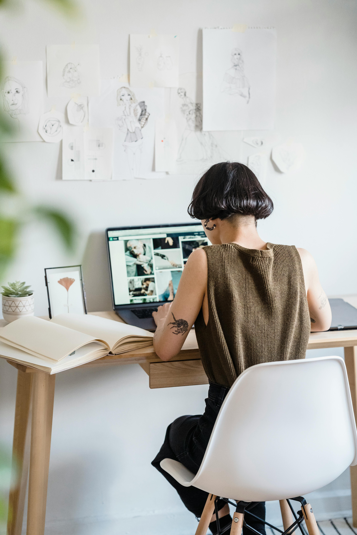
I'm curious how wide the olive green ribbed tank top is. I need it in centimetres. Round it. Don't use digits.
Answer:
thirty-five centimetres
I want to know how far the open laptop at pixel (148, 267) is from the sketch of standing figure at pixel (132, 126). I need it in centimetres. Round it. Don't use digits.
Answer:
forty-four centimetres
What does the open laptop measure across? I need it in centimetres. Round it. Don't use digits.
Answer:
thirty-four centimetres
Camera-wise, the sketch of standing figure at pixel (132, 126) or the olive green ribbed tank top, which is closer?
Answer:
the olive green ribbed tank top
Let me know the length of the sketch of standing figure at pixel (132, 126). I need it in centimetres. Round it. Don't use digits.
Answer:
twenty-seven centimetres
